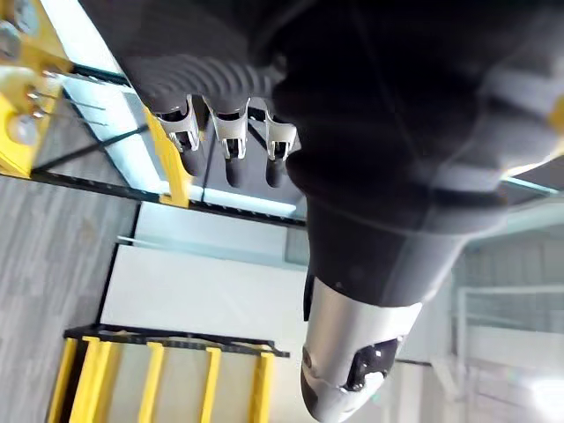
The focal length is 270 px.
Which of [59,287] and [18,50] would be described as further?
[59,287]

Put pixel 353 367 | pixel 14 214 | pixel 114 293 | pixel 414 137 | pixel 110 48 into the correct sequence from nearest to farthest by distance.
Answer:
pixel 414 137 < pixel 110 48 < pixel 353 367 < pixel 14 214 < pixel 114 293

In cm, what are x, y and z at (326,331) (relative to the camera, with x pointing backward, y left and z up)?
(-9.5, -1.3, -4.0)

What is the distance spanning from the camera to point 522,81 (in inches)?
1.58

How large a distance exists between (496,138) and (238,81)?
0.072m

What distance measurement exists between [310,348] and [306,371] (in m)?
0.015

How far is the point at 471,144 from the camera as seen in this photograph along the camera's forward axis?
5.0 cm

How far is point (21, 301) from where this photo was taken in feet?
3.974

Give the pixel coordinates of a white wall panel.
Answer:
(202,291)

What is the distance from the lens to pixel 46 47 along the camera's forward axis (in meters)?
0.824

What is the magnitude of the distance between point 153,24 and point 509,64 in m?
0.070

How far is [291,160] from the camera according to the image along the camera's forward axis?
0.240 feet

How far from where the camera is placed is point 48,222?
52.35 inches

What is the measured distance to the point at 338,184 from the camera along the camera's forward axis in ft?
0.210

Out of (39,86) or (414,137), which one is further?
(39,86)

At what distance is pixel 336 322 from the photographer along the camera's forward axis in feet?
0.294

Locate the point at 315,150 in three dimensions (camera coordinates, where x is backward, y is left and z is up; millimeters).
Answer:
(-66, -7, 17)

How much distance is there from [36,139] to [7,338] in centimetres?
93.9
